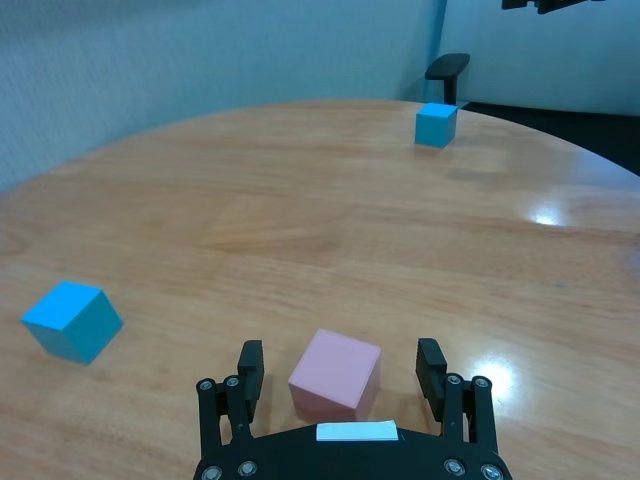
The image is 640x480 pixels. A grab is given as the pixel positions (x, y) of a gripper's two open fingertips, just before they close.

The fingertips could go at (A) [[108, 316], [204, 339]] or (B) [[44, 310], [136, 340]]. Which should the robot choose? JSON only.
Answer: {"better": "B", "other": "finger_hits_object"}

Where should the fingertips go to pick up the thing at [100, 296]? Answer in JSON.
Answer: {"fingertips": [[50, 371], [122, 301]]}

